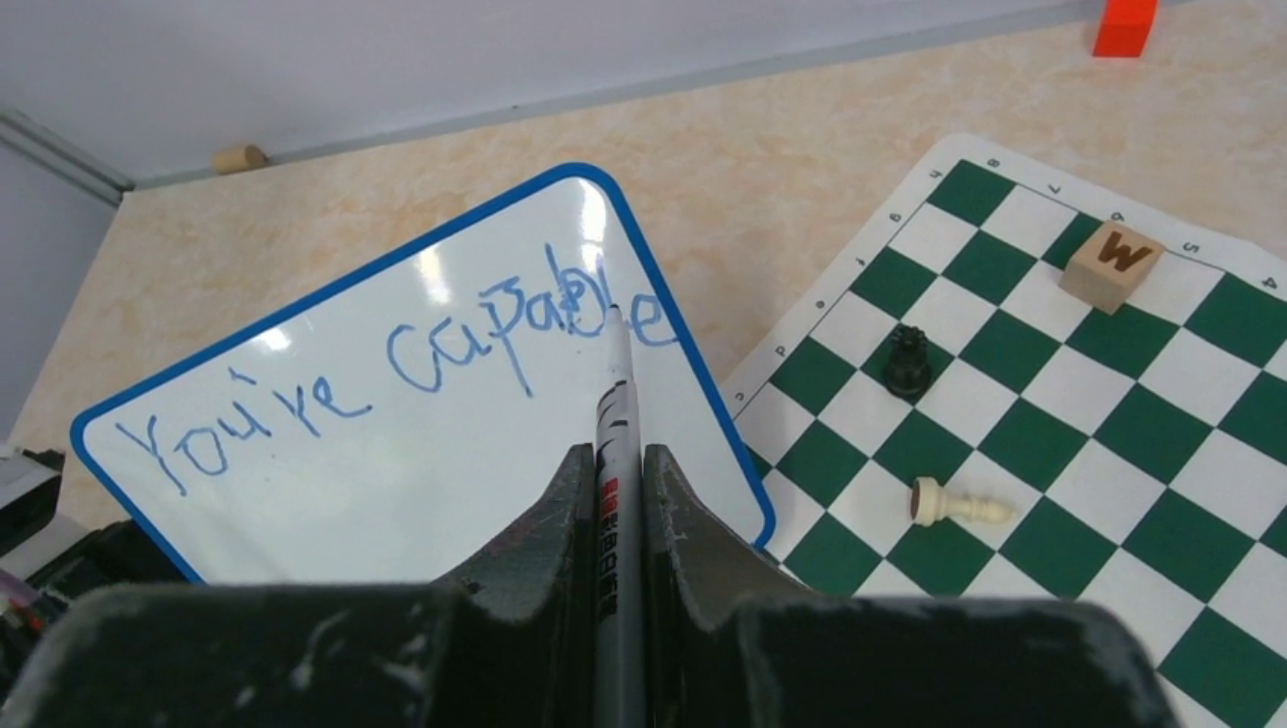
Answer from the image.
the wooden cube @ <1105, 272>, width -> 0.031 m
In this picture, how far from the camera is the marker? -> 0.126 m
